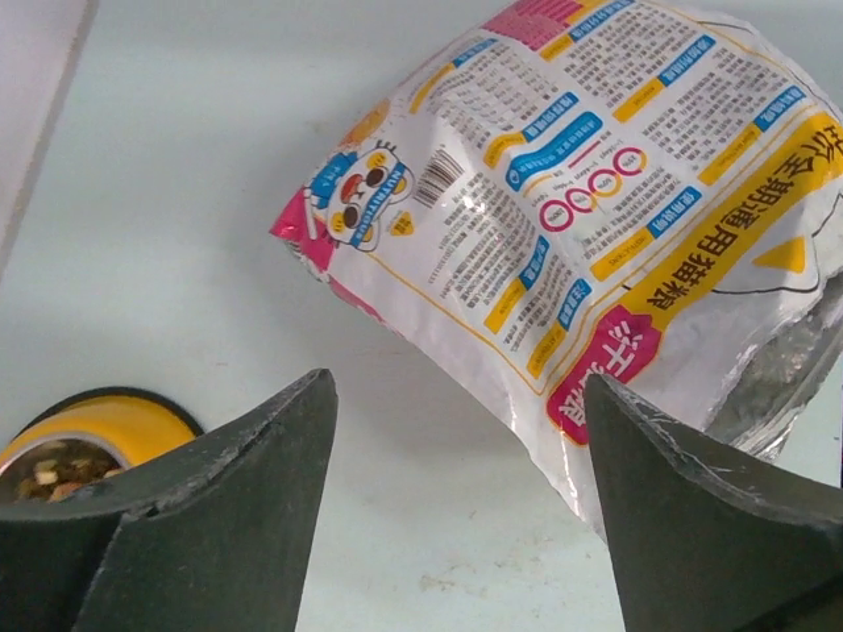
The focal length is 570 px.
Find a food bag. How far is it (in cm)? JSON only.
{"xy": [609, 204], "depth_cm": 30.0}
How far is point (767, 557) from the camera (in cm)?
6.4
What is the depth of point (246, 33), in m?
0.538
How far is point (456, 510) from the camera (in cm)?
40.9
